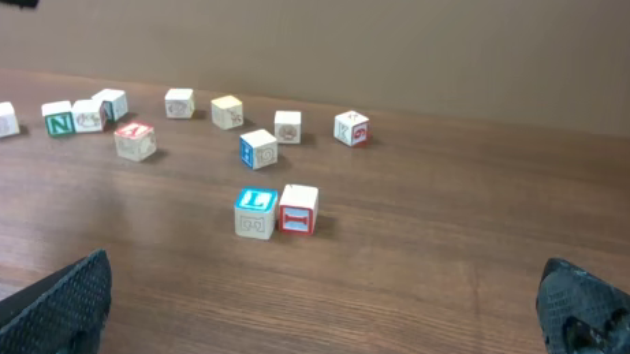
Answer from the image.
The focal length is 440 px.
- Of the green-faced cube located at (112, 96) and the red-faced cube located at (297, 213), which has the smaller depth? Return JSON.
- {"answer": "red-faced cube"}
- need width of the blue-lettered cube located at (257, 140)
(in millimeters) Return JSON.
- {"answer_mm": 38}
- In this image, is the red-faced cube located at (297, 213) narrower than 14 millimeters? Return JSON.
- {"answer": false}
